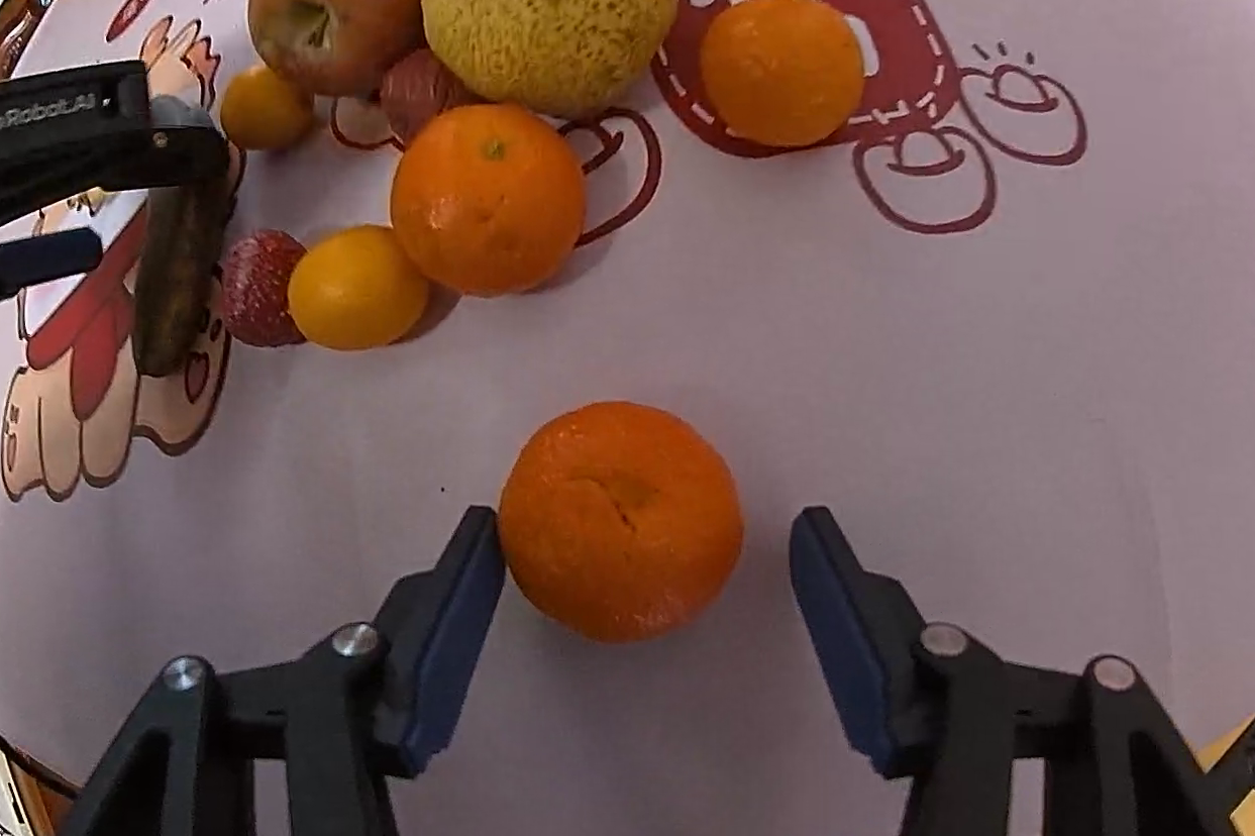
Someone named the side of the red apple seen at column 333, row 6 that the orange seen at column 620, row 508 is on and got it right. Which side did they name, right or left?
right

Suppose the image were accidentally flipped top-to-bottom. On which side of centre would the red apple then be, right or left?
left

